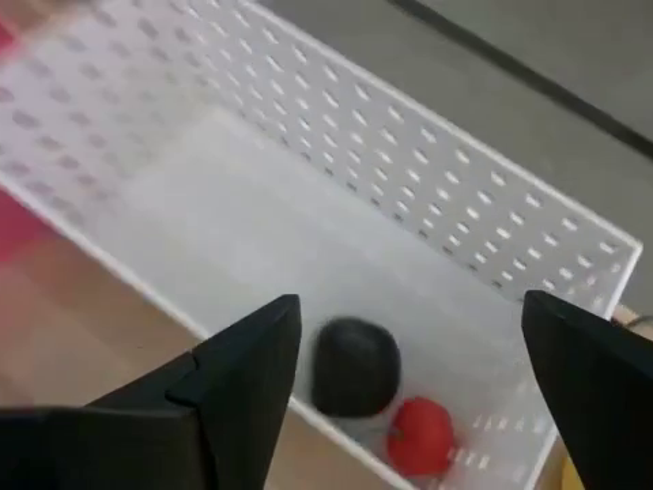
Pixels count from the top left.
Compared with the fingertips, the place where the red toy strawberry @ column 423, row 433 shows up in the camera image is lower.
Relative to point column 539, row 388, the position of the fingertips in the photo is higher.
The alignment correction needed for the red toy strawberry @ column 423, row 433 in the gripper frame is 1 centimeter right and 13 centimeters down.
